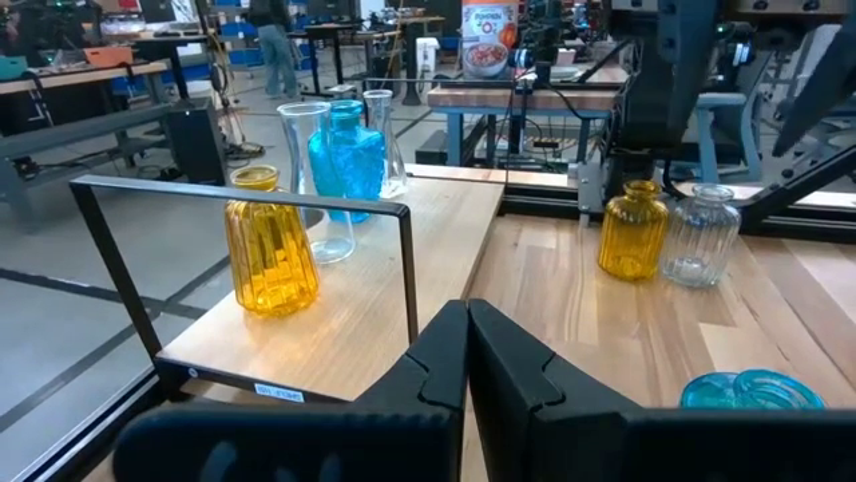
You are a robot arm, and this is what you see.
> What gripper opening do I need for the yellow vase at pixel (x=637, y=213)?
Approx. 6.0 centimetres
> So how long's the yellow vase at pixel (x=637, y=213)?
Approx. 10.3 centimetres
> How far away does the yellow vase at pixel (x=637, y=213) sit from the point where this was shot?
Approx. 43.6 centimetres
